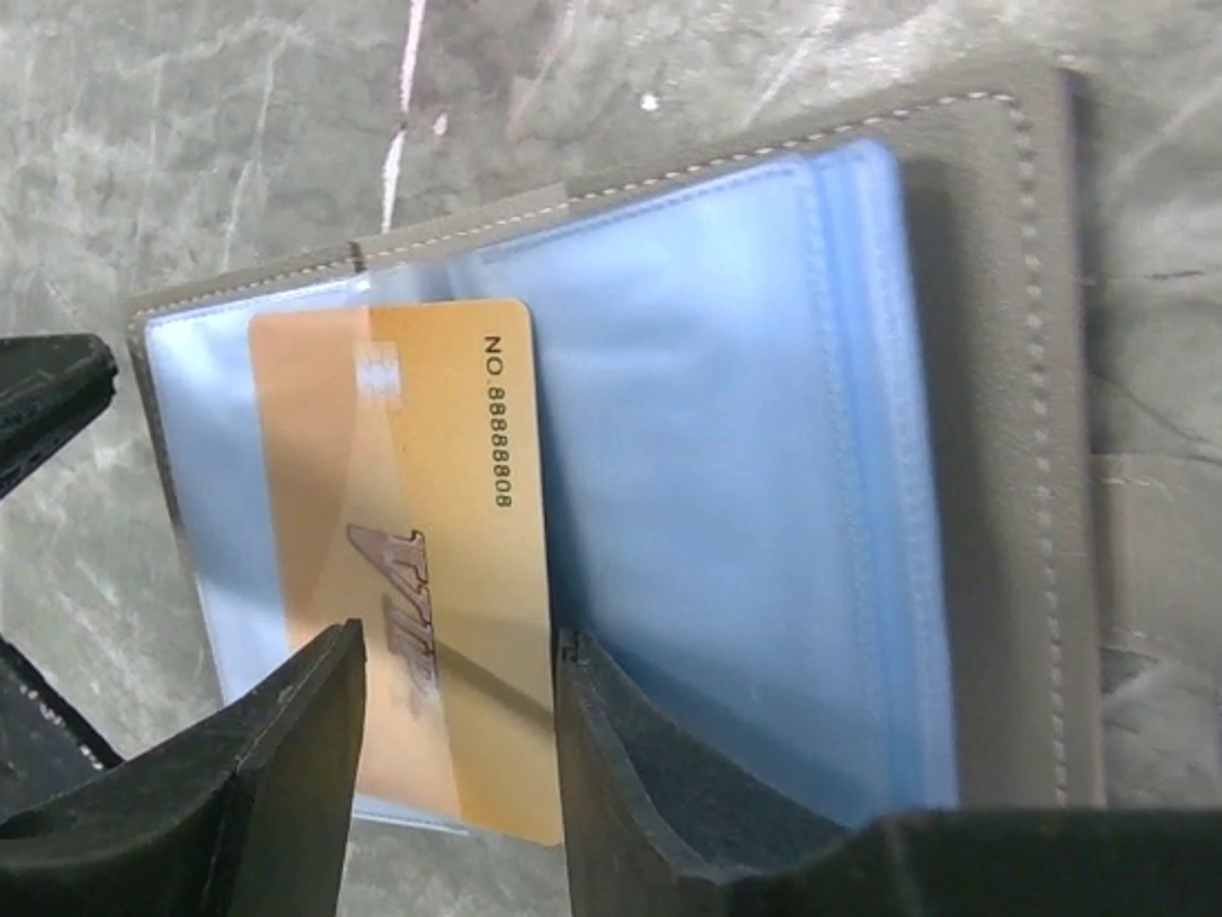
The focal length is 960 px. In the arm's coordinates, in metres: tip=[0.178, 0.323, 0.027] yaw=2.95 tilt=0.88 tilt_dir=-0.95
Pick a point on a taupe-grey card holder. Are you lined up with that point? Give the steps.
Taupe-grey card holder: pixel (975, 122)
Where the gripper would land if it went straight down: (466, 643)
Offset right in the image ≈ 0.060 m
Offset up in the image ≈ 0.073 m
Image right, in the arm's axes = (cos(yaw), sin(yaw)) = (cos(2.95), sin(2.95)) = (-0.982, 0.190)
Image up, in the arm's axes = (-sin(yaw), cos(yaw)) = (-0.190, -0.982)
Move = offset right * image right + offset up * image up = 0.060 * (-0.982, 0.190) + 0.073 * (-0.190, -0.982) = (-0.073, -0.060) m
New position = tip + move = (0.178, 0.323) + (-0.073, -0.060) = (0.105, 0.263) m
Distance to move = sqrt((-0.073)^2 + (-0.060)^2) = 0.094 m
Lined up (within 0.02 m)? 0.094 >= 0.02, so no
